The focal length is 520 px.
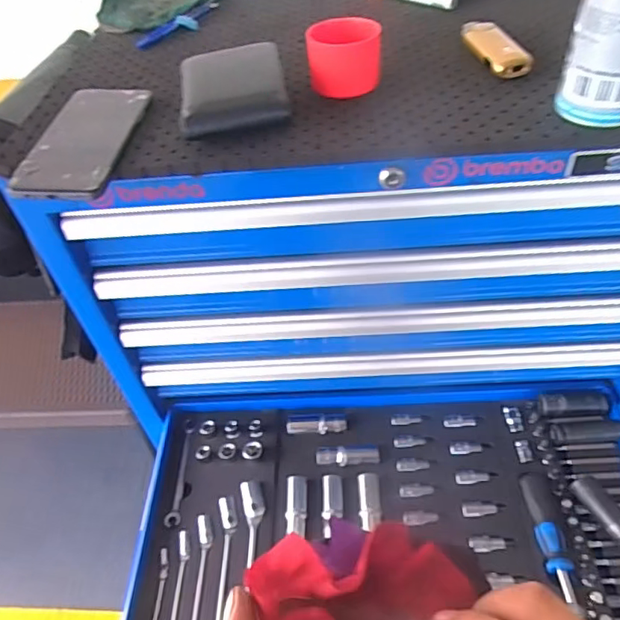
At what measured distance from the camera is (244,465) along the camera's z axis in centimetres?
67.0

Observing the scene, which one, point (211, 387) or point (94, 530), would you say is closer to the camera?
point (211, 387)

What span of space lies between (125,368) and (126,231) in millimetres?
175

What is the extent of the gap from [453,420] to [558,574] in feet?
0.672

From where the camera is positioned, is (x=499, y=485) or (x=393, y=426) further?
(x=393, y=426)

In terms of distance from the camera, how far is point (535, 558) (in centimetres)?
56.9

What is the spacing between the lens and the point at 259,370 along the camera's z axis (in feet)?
2.541

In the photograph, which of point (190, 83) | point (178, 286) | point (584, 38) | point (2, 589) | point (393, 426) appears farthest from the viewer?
point (2, 589)

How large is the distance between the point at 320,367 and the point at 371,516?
0.254 metres

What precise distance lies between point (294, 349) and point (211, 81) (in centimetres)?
43.0

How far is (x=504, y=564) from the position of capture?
0.569 meters

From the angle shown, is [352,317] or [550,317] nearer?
[550,317]

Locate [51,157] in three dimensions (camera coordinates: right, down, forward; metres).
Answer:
(-0.210, -0.125, 0.426)

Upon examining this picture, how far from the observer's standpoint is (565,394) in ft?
2.198

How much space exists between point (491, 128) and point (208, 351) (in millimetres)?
460

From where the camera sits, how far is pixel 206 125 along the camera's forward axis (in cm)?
43.0

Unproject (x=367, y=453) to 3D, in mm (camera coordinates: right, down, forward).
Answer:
(74, 183, 667)

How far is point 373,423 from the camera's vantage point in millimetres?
698

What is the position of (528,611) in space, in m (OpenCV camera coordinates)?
(0.100, 0.138, 0.240)

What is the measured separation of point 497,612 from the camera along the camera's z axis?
0.803 feet

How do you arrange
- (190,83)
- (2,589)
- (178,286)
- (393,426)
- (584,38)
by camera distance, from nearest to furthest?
(584,38) → (190,83) → (178,286) → (393,426) → (2,589)

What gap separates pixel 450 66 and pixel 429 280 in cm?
28.2

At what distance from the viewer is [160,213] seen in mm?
565
